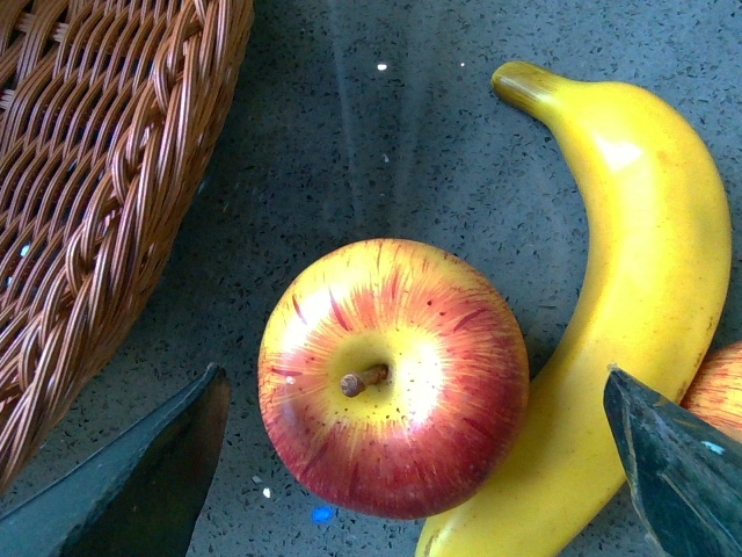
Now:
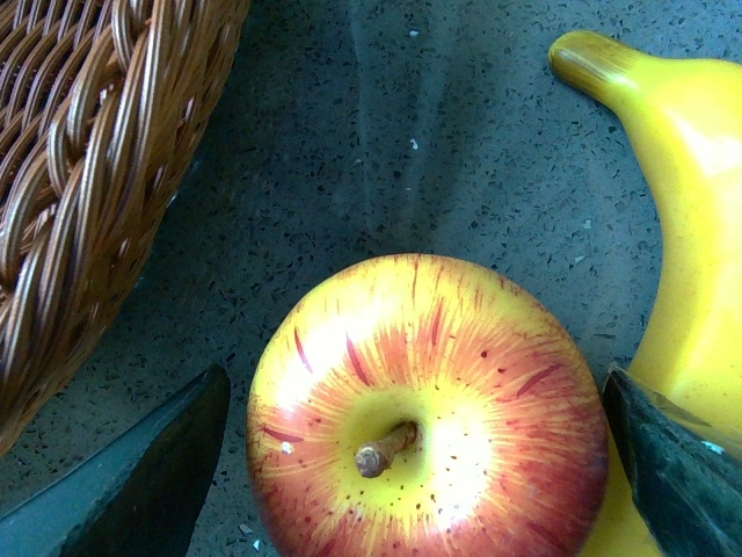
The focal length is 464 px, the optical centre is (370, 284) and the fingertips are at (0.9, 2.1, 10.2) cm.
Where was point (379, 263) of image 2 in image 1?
[354, 246]
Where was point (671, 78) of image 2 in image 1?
[583, 97]
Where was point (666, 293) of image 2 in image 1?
[590, 267]
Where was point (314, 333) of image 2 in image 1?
[307, 297]
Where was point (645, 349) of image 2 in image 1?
[576, 315]
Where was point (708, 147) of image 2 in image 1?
[612, 150]
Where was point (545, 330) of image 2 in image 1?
[476, 286]
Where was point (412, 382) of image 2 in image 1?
[379, 327]
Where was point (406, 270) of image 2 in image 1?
[373, 248]
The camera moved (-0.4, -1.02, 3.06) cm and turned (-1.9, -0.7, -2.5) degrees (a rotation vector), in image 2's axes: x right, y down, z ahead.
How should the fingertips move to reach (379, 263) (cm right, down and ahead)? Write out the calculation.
In image 1: (354, 246)
Lens distortion: small
Corrected for the turn = (354, 246) rotated by (1.9, 0.7, 2.5) degrees = (362, 230)
Parallax in y = 230 − 263 = -33 px
Pixels from centre = 230 − 284 = -54 px
Depth = (focal length × move down − pixels from centre × move ahead) / parallax = (464 × (-1.02) − (-54) × 3.06) / (-33) = (-473.28 − (-165.24)) / (-33) = -308.04 / (-33) = 9.3 cm
Right of the camera = (x − centre x) × depth / focal length = (379 − 370) × 9.3 / 464 = 0.2 cm
Down from the camera = (y − centre y) × depth / focal length = (263 − 284) × 9.3 / 464 = -0.4 cm
Offset = (right, down, depth) − fingertips = (0.2, -0.4, 9.3) − (0.9, 2.1, 10.2) = (-0.7, -2.5, -0.9) cm
Between the fingers? no
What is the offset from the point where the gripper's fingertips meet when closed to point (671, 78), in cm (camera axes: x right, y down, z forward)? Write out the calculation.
In image 1: (583, 97)
Lens distortion: small
Corrected for the turn = (583, 97) rotated by (1.9, 0.7, 2.5) degrees = (601, 88)
Parallax in x = 601 − 671 = -70 px
Pixels from centre = 601 − 370 = 231 px
Depth = (focal length × move right − pixels from centre × move ahead) / parallax = (464 × (-0.4) − 231 × 3.06) / (-70) = (-185.6 − 706.86) / (-70) = -892.46 / (-70) = 12.7 cm
Right of the camera ≈ 8.3 cm
Down from the camera ≈ -5.8 cm
Offset = (right, down, depth) − fingertips = (8.3, -5.8, 12.7) − (0.9, 2.1, 10.2) = (7.4, -7.9, 2.5) cm
Between the fingers? no
